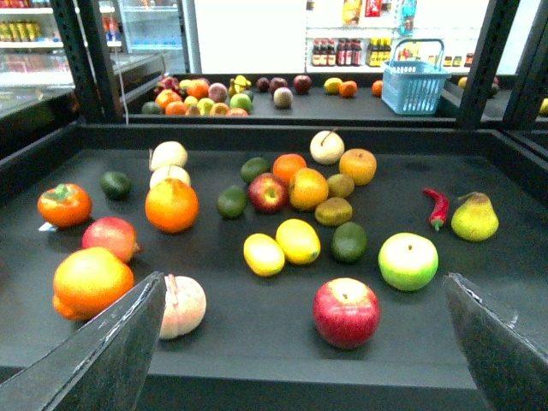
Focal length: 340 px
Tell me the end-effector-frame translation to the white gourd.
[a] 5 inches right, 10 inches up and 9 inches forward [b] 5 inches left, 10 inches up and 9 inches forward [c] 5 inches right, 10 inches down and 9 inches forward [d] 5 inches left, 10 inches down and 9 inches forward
[d] 5 inches left, 10 inches down and 9 inches forward
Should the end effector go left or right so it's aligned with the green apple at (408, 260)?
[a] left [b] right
[b] right
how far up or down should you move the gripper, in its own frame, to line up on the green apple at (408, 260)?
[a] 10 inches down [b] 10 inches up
[a] 10 inches down
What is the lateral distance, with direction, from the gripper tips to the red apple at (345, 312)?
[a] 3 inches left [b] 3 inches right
[b] 3 inches right
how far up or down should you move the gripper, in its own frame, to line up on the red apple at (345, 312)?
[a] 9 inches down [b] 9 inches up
[a] 9 inches down
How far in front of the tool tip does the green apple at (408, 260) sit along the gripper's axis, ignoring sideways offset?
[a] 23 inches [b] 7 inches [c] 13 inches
[c] 13 inches
